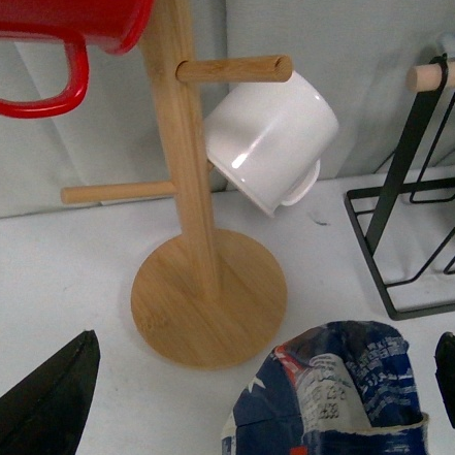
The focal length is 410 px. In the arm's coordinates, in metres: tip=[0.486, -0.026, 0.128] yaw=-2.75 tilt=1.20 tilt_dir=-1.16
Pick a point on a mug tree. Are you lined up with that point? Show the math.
Mug tree: pixel (192, 201)
Where the gripper would land if lowered straight down: (249, 428)
Offset right in the image ≈ -0.028 m
Offset up in the image ≈ 0.116 m
Image right, in the arm's axes = (cos(yaw), sin(yaw)) = (cos(-2.75), sin(-2.75)) = (-0.924, -0.382)
Image up, in the arm's axes = (-sin(yaw), cos(yaw)) = (0.382, -0.924)
Move = offset right × image right + offset up × image up = -0.028 × (-0.924, -0.382) + 0.116 × (0.382, -0.924) = (0.070, -0.096) m
New position = tip + move = (0.486, -0.026) + (0.070, -0.096) = (0.556, -0.122) m
Length of the move = √(0.070² + (-0.096)²) = 0.119 m
Lined up (within 0.02 m)? 0.119 ≥ 0.02, so no
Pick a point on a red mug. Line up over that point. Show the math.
Red mug: pixel (27, 10)
Where the gripper would land if lowered straight down: (249, 428)
Offset right in the image ≈ -0.061 m
Offset up in the image ≈ 0.073 m
Image right, in the arm's axes = (cos(yaw), sin(yaw)) = (cos(-2.75), sin(-2.75)) = (-0.924, -0.382)
Image up, in the arm's axes = (-sin(yaw), cos(yaw)) = (0.382, -0.924)
Move = offset right × image right + offset up × image up = -0.061 × (-0.924, -0.382) + 0.073 × (0.382, -0.924) = (0.084, -0.044) m
New position = tip + move = (0.486, -0.026) + (0.084, -0.044) = (0.570, -0.070) m
Length of the move = √(0.084² + (-0.044)²) = 0.095 m
Lined up before moving (within 0.02 m)? 0.095 ≥ 0.02, so no
